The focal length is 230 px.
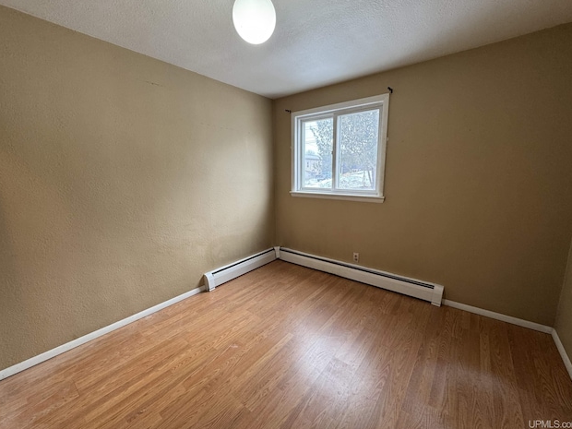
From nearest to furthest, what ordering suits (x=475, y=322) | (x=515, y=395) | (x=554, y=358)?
(x=515, y=395) < (x=554, y=358) < (x=475, y=322)

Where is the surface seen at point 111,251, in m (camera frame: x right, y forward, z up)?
(-1.47, 1.96, -0.31)

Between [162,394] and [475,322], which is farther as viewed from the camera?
[475,322]

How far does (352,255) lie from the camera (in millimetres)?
2895

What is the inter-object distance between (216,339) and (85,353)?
0.96 meters

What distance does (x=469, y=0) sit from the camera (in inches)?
54.1

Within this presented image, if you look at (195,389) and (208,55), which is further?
(208,55)

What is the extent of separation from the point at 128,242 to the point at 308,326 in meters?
1.75

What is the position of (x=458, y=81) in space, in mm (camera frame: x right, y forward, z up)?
(1520, 2013, 1169)

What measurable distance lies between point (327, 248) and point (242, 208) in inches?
49.7

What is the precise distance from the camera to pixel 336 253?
304cm

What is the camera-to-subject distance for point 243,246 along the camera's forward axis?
3.16 meters

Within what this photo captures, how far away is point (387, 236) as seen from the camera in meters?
2.59

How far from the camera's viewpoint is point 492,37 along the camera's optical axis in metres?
1.76

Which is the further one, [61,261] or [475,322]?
[475,322]

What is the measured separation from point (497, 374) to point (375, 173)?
1902 millimetres

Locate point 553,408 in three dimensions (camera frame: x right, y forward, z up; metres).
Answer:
(1.50, 1.30, -1.08)

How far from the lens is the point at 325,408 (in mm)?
1322

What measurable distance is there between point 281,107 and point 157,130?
1.77m

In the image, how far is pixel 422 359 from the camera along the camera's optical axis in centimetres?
166

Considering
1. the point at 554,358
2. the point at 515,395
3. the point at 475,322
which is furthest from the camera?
the point at 475,322

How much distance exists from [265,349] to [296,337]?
277 millimetres

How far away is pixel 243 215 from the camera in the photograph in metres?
3.10
